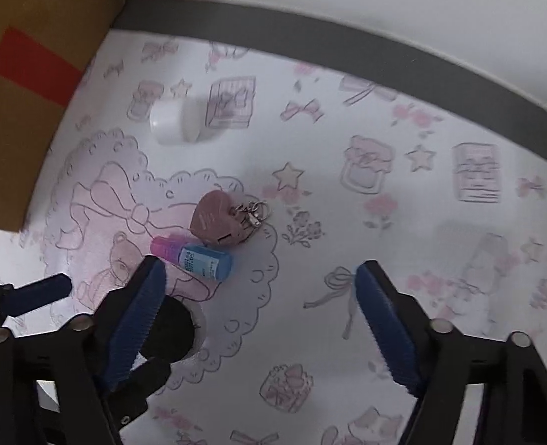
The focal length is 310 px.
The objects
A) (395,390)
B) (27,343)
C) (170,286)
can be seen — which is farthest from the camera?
(170,286)

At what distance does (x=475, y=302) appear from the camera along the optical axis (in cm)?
17.2

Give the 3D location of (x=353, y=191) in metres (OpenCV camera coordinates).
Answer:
(0.052, -0.019, 0.195)

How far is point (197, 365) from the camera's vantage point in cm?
20.5

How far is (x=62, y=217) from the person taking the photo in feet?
0.794

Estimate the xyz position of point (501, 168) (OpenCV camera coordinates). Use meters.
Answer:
(0.164, -0.032, 0.174)

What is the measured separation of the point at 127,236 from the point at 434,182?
0.230m

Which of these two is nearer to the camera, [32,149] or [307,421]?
[307,421]

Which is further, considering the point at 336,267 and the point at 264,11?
the point at 264,11

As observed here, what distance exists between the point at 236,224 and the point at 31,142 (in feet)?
0.767

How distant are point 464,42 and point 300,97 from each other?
5.26 inches

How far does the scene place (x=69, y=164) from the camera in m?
0.246

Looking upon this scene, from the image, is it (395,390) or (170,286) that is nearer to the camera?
(395,390)

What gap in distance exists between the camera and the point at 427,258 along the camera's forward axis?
7.17 inches

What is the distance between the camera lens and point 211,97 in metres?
0.220

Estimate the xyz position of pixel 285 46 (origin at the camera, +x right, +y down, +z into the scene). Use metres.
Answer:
(0.011, -0.136, 0.212)

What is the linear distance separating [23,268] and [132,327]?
28.6 cm

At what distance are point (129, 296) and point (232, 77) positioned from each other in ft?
0.620

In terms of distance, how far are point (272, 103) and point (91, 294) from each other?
217mm

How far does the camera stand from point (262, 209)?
0.206 metres

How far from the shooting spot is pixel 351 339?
0.187 meters

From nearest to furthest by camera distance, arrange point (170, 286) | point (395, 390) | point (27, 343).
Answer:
point (27, 343) → point (395, 390) → point (170, 286)

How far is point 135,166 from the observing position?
0.229 metres
